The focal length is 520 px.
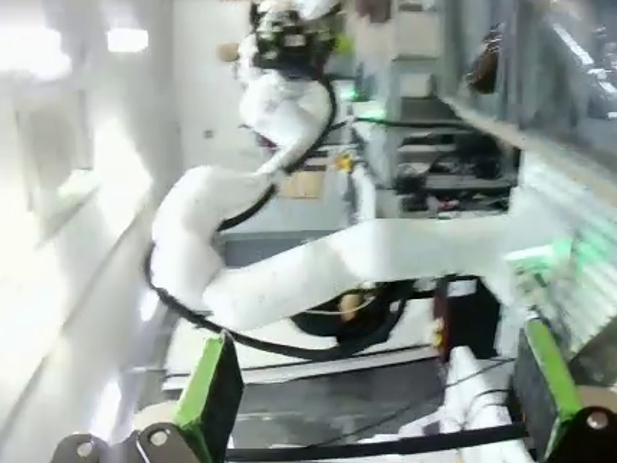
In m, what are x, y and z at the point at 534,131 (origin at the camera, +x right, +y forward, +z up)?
(0.255, 0.545, 0.113)

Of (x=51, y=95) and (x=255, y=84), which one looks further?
(x=51, y=95)

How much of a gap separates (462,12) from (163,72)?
15.487ft

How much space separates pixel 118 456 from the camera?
0.10 m

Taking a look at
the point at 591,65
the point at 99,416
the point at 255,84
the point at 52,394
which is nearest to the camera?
the point at 591,65

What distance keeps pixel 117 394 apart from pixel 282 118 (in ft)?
9.95

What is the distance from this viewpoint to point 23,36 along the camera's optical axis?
2370 mm

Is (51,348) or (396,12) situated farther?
(51,348)

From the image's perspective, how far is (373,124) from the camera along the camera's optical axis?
2243 millimetres

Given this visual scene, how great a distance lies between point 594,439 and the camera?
0.281ft

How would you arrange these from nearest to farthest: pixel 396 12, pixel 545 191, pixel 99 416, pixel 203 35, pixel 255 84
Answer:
pixel 545 191 < pixel 255 84 < pixel 396 12 < pixel 99 416 < pixel 203 35

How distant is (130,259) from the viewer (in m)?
3.93

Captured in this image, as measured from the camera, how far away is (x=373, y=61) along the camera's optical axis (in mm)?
2434

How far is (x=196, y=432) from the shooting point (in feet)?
0.35

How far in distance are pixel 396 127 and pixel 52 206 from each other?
197.1cm

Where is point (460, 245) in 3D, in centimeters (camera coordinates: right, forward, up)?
(26.9, 89.6, -2.6)

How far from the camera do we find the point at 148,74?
4614 millimetres

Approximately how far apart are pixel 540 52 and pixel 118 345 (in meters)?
3.60

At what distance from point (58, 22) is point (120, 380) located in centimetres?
243.4

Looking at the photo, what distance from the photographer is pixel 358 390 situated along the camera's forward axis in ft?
11.38

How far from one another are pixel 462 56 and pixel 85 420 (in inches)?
118.52

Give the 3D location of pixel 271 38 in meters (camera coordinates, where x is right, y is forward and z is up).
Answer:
(-0.074, 0.918, 0.356)

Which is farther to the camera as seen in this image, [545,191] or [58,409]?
[58,409]
